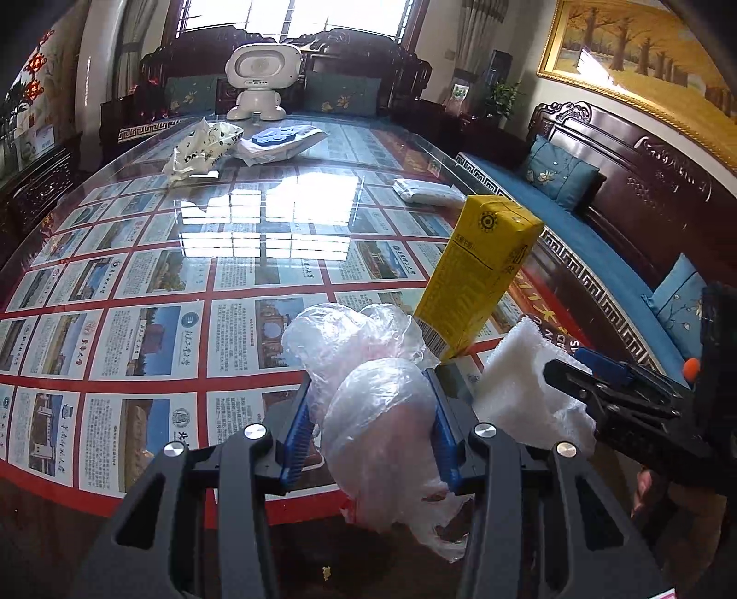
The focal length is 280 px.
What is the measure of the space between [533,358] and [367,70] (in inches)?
85.16

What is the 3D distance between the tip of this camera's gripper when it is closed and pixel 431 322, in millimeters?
83

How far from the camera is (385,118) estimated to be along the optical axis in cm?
170.5

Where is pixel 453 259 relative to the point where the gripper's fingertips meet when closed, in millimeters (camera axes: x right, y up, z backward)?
(50, 64, -33)

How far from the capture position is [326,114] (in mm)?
1500

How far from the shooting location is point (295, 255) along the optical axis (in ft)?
0.869

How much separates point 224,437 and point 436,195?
1.424 ft

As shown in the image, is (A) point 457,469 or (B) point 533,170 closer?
(A) point 457,469

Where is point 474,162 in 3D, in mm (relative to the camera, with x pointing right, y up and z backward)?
(531, 743, -1243)

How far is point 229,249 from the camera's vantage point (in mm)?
250

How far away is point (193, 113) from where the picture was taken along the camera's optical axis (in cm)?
120.8

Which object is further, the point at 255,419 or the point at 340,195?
the point at 340,195

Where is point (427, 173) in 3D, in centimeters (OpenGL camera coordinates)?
(13.0, 30.5, -58.2)

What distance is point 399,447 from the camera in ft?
0.296

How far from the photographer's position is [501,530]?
1.57 inches

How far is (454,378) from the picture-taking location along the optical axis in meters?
0.203

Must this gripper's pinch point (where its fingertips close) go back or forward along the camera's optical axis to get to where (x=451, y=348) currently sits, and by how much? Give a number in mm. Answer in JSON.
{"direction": "forward", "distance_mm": 65}

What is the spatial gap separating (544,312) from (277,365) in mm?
298

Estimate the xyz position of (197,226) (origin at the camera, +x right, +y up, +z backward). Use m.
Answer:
(-0.193, 0.091, -0.267)

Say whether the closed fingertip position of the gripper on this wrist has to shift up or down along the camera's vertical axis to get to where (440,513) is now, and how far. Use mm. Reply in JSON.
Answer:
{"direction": "down", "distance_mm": 64}

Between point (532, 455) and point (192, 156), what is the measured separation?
50.1 cm

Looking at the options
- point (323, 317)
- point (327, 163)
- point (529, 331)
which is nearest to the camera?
point (323, 317)

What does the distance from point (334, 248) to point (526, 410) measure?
0.230 meters

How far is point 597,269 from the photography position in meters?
0.701

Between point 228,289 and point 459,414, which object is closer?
point 459,414

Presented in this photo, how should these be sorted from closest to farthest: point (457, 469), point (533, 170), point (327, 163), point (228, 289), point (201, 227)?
point (457, 469) < point (228, 289) < point (201, 227) < point (327, 163) < point (533, 170)

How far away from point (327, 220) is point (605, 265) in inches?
39.88
